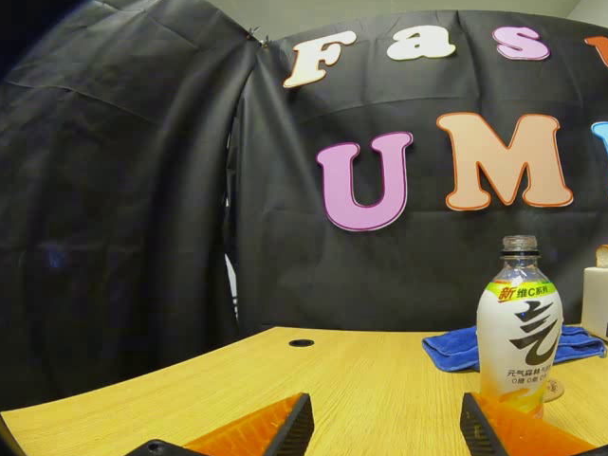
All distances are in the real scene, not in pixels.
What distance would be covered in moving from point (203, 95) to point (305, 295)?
0.76 meters

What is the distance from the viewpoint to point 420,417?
240 millimetres

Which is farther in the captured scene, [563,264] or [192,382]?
[563,264]

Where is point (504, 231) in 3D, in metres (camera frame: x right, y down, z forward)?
(0.469, -0.001, 0.607)

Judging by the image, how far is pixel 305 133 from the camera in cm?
92.1

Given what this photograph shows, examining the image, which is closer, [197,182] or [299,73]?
[197,182]

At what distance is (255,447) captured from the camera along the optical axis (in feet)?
0.27

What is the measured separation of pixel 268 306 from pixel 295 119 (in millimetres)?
658

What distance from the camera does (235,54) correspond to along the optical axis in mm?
975

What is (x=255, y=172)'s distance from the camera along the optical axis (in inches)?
33.79

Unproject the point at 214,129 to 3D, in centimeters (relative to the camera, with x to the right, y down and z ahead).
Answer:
(-28.1, -33.2, 84.4)

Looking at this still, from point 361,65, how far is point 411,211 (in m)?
0.62

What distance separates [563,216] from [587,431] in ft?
2.07

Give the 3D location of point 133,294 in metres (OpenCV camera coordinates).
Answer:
(-0.425, 0.157, 0.637)

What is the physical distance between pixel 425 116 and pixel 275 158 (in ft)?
1.48

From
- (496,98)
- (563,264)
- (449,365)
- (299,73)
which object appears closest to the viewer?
(449,365)

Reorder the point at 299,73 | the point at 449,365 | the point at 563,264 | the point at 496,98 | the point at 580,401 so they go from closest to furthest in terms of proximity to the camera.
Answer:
the point at 580,401
the point at 449,365
the point at 563,264
the point at 496,98
the point at 299,73

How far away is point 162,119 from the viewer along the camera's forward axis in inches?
29.25

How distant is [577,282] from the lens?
506 millimetres

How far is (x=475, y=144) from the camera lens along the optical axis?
65.4 cm

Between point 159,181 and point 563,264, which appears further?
point 159,181

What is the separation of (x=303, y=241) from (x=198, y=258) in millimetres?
288

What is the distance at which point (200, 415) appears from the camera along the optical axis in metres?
0.28
